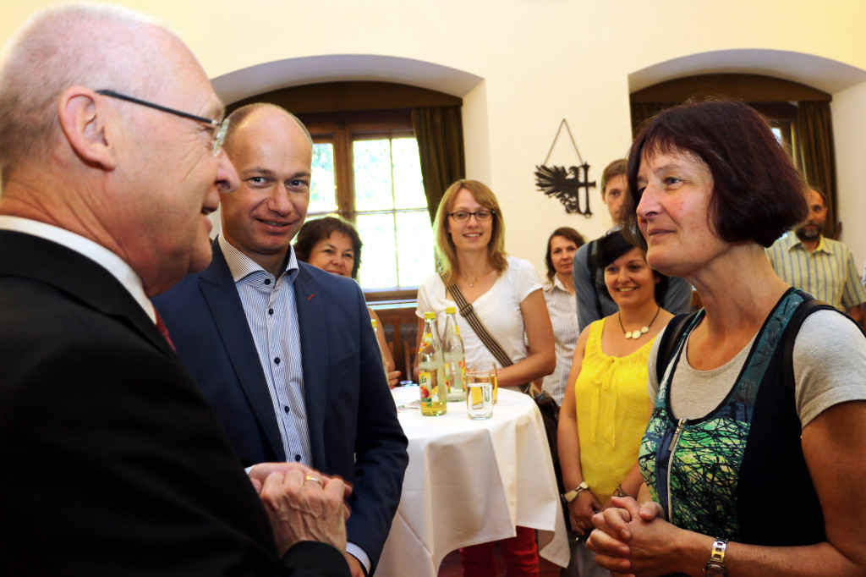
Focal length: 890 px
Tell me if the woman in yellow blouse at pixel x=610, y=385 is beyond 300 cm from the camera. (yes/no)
no
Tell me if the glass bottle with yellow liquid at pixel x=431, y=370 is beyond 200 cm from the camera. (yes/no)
yes
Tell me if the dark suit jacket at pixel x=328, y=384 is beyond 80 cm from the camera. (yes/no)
yes
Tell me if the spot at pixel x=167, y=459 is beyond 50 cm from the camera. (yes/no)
yes
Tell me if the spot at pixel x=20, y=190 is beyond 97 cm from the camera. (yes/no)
yes
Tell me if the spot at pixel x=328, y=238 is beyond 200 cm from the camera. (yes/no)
yes
